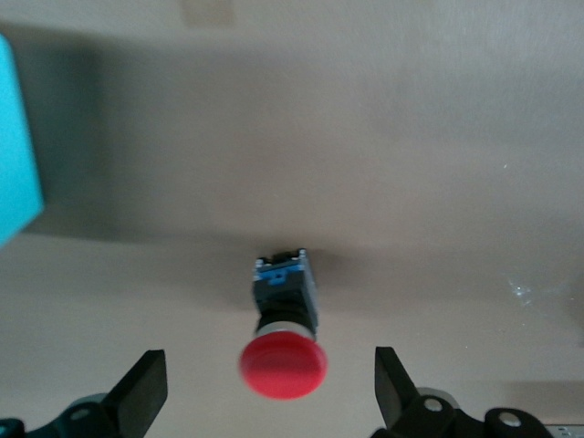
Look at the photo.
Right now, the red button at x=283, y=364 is 0.6 in from the gripper tips.
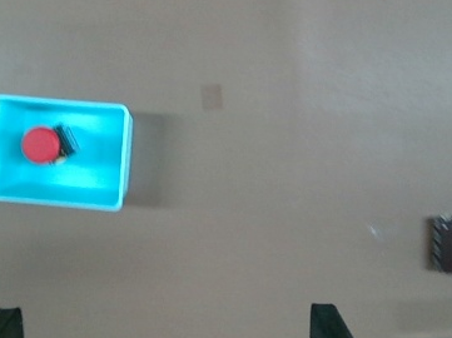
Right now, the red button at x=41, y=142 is 14.4 in from the gripper tips.
